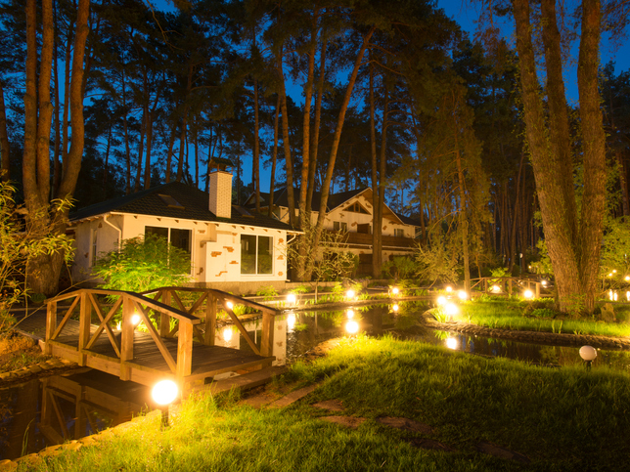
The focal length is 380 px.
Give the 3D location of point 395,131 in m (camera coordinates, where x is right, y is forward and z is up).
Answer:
(7.01, 33.02, 9.05)

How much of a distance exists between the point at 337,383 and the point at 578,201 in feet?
49.6

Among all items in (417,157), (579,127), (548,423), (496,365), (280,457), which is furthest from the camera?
(417,157)

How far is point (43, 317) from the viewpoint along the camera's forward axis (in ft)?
36.3

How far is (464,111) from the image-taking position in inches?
694

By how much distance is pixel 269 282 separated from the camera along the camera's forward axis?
1859 centimetres

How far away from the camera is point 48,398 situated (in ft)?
18.4

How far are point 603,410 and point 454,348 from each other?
13.5 feet

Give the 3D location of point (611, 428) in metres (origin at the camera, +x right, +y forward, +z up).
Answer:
(2.99, 3.76, -1.94)

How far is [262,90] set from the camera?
2568cm

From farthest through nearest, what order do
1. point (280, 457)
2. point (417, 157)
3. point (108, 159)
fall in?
1. point (108, 159)
2. point (417, 157)
3. point (280, 457)

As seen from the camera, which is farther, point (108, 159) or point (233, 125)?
point (108, 159)

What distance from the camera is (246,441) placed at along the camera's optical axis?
365cm

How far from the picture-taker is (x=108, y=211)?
542 inches

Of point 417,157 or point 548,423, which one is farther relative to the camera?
point 417,157

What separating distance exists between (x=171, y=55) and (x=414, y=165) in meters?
16.6

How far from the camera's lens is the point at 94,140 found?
35256 mm

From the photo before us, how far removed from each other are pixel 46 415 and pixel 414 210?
198 ft

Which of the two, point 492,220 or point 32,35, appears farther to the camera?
point 492,220

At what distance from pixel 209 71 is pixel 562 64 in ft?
64.4

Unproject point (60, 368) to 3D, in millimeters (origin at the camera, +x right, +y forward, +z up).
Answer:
(-4427, 6894, -2317)

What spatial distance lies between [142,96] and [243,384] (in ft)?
80.2

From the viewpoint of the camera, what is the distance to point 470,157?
17.4 metres
